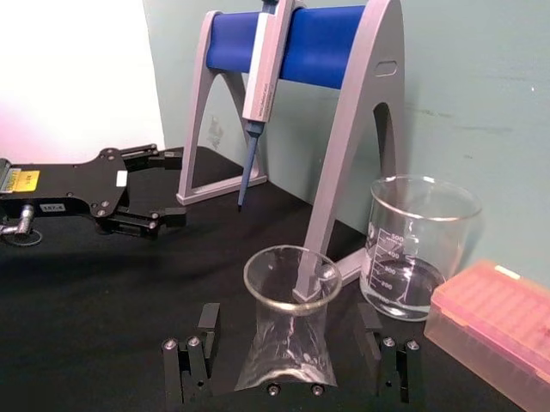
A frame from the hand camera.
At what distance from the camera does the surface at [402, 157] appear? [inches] Roughly 13.8 inches from the viewpoint.
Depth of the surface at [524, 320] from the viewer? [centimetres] Roughly 25.9 centimetres from the viewpoint.
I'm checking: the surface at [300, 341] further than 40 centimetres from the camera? no
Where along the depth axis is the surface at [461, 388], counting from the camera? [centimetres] I'd say 26.3 centimetres.
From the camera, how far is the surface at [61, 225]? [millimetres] The depth is 475 millimetres.
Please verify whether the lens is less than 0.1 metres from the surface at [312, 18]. no
